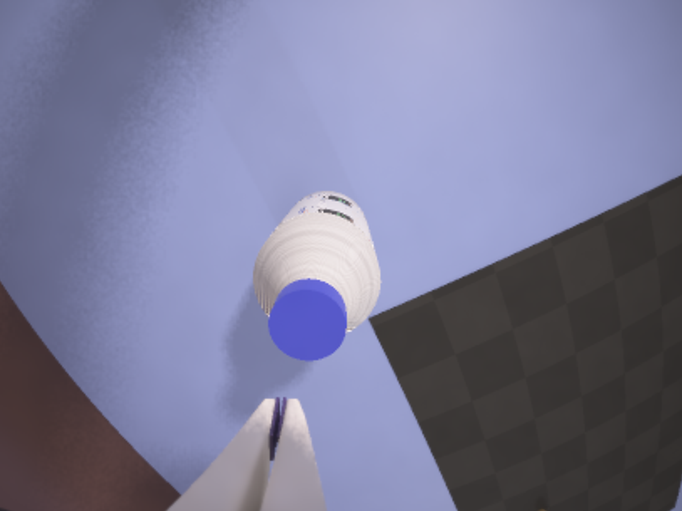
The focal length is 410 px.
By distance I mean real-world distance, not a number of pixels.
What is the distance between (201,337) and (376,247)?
0.173 m

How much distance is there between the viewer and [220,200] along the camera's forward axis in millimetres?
309

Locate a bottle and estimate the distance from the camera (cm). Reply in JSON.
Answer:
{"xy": [324, 258], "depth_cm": 17.4}

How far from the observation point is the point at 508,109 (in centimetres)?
28.7

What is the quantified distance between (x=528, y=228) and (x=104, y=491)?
0.600 m

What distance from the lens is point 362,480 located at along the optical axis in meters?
0.386

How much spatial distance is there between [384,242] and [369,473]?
0.811 feet

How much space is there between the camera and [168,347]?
0.345m

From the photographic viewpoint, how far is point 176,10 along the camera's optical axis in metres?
0.267

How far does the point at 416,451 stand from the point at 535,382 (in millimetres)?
139

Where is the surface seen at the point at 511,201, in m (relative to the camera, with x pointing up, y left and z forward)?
(0.046, -0.137, 0.307)

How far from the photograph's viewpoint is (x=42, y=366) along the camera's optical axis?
1.473 feet

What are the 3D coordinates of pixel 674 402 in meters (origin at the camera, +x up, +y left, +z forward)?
(-0.160, -0.419, 0.359)

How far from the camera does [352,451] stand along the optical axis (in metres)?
0.375

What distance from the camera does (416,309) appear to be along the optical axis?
0.331m
